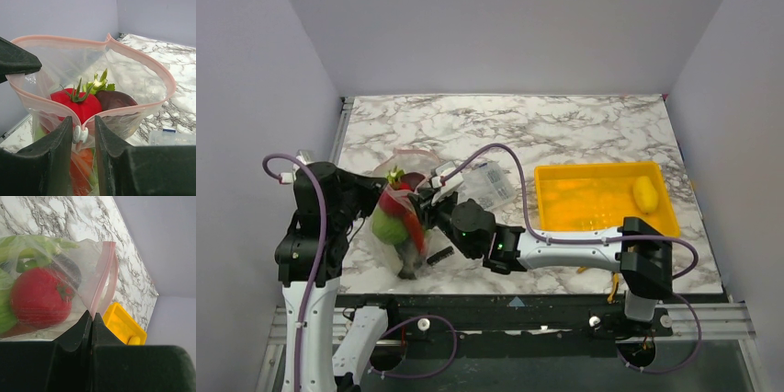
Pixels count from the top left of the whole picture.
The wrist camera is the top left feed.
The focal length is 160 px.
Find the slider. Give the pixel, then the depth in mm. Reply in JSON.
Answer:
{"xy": [80, 133], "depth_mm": 140}

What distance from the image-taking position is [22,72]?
129 mm

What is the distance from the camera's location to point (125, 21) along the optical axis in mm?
725

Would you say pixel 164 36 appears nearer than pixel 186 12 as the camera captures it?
No

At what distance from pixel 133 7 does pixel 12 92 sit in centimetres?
56.6

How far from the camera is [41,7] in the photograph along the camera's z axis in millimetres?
450

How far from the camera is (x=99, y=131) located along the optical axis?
0.104 m

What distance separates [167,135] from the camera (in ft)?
1.180

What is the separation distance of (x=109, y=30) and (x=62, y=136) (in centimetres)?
71.3

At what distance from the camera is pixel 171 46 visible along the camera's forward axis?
62.8 cm

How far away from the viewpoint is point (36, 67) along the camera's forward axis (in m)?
0.137

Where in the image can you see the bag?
(60, 61)

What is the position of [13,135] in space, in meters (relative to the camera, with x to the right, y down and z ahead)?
(-0.255, 0.113, 0.469)

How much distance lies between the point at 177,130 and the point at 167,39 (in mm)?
410

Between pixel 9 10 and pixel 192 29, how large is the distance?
0.582 m

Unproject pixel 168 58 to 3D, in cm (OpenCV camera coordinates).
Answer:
(25.4, -14.3, 58.7)

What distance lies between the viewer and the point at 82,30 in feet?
1.965

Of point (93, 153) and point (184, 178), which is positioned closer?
point (184, 178)

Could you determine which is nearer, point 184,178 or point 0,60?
point 184,178
